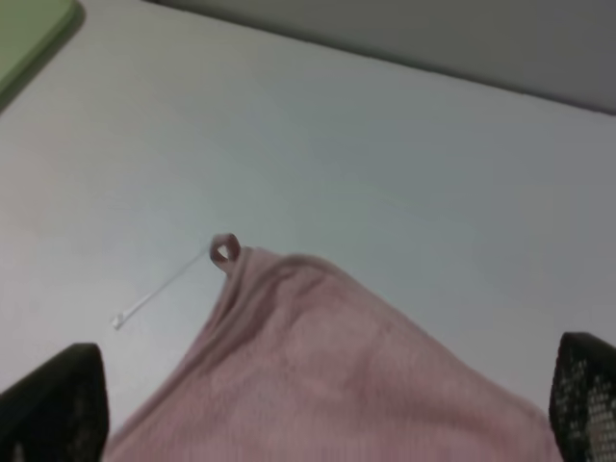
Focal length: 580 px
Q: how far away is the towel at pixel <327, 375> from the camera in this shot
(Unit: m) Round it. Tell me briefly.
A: Somewhere near 0.28 m.
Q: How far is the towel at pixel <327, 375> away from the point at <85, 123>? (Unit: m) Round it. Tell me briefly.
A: Roughly 0.28 m in a straight line.
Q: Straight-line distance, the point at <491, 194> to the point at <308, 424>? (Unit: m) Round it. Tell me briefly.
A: approx 0.20 m
